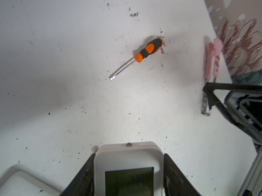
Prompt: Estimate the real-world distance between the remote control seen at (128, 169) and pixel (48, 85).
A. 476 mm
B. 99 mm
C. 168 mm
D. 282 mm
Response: C

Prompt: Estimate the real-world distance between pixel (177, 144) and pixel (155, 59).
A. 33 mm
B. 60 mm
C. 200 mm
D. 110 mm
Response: C

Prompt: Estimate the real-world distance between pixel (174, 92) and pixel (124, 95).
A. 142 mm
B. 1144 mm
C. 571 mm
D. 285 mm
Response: A

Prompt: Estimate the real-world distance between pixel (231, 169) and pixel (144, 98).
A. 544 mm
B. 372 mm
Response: B

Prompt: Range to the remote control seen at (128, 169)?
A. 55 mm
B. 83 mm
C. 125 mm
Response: B

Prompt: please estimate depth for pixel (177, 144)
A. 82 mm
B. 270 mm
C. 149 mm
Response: B

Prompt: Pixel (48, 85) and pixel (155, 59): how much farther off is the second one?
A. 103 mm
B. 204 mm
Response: A

